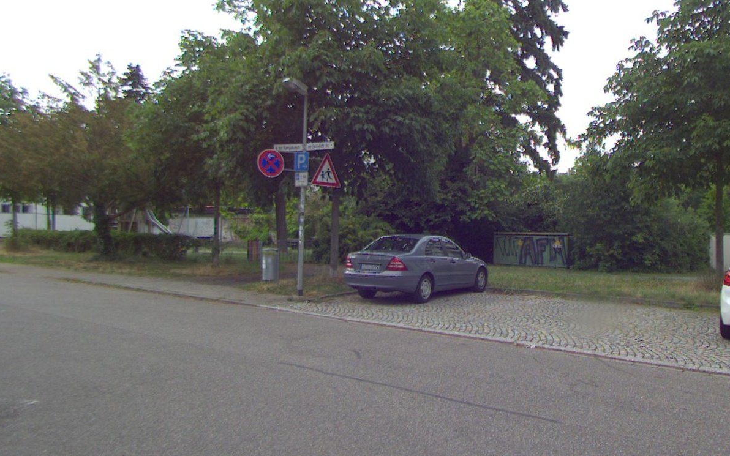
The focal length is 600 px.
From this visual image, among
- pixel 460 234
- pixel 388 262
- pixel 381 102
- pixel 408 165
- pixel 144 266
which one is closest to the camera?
pixel 388 262

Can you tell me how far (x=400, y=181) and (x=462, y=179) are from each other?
810 cm

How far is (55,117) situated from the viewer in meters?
21.0

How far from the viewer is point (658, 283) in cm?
1553

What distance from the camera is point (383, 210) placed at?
26.6 metres

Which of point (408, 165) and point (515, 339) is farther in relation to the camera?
point (408, 165)

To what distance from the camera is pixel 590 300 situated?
12.5 metres

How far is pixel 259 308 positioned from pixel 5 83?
23.6 meters

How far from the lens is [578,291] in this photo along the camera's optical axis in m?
13.6

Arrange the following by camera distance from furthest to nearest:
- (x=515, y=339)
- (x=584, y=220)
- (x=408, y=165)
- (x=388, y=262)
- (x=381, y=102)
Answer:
1. (x=584, y=220)
2. (x=408, y=165)
3. (x=381, y=102)
4. (x=388, y=262)
5. (x=515, y=339)

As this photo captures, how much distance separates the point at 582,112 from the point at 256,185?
8.52 m

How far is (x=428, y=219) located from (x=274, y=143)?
1199 cm

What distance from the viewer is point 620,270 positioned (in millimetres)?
20088

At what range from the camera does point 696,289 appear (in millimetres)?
12284

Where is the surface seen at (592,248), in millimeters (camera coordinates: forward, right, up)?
(21290, 8329, -712)

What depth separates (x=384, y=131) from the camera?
43.5 feet

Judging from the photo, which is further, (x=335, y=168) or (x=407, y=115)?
(x=335, y=168)

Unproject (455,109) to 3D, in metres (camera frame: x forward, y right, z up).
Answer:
(15.95, 2.45, 3.03)

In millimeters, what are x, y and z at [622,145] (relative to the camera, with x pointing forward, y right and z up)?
(13561, 6034, 1866)

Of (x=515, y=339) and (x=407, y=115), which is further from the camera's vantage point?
(x=407, y=115)

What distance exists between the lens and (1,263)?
21.6 metres

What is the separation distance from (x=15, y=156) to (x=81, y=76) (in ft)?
12.2

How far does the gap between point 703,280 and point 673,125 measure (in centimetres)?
369
